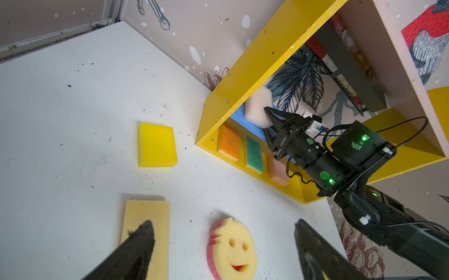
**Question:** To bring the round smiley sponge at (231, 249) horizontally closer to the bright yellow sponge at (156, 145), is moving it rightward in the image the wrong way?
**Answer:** Yes.

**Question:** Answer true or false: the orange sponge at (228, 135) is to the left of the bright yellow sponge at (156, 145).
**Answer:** False.

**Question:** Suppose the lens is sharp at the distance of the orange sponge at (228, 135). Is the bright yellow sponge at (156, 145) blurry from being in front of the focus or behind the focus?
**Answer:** In front of the focus.

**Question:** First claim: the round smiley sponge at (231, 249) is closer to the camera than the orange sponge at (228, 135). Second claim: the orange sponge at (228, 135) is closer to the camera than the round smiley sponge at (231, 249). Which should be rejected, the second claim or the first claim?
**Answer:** The second claim.

